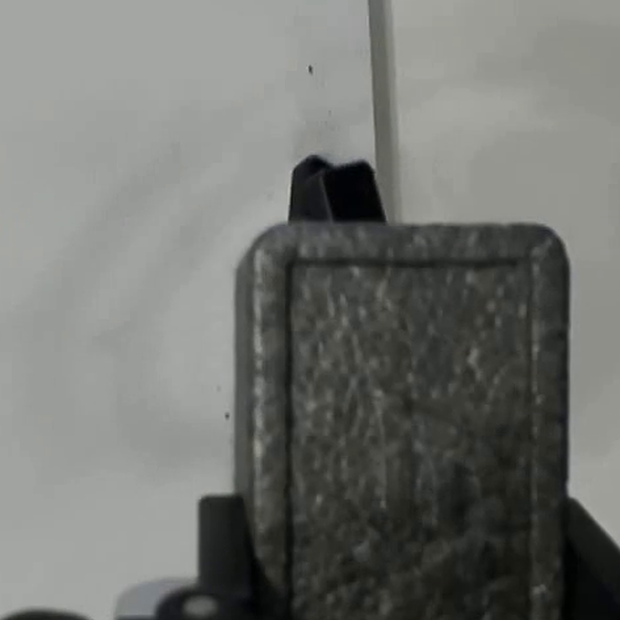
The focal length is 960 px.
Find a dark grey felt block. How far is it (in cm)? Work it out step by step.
Location: (410, 407)
Edges: (240, 491), (565, 493)
Size in the image = sqrt((565 - 240)^2 + (493 - 491)^2) = 325 px
Real size: about 4.9 cm
Depth = focal length * real size / size in the image = 960 * 4.9 / 325 = 14.5 cm
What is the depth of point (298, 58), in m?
0.385
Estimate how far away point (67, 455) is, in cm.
30.2
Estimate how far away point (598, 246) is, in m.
0.579
